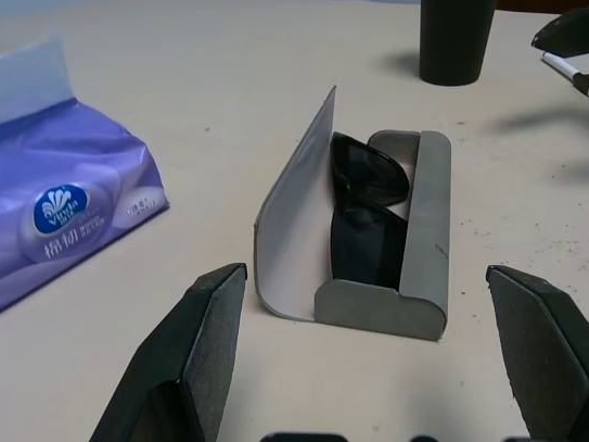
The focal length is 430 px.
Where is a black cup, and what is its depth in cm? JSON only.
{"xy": [456, 28], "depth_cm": 37.6}
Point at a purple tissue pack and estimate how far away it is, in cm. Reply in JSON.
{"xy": [55, 205], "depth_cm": 20.6}
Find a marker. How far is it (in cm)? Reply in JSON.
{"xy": [574, 74], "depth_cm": 40.2}
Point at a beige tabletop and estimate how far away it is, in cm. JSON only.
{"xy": [196, 92], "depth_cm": 43.1}
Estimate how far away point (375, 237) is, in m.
0.21
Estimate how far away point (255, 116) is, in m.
0.38
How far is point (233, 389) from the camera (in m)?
0.17
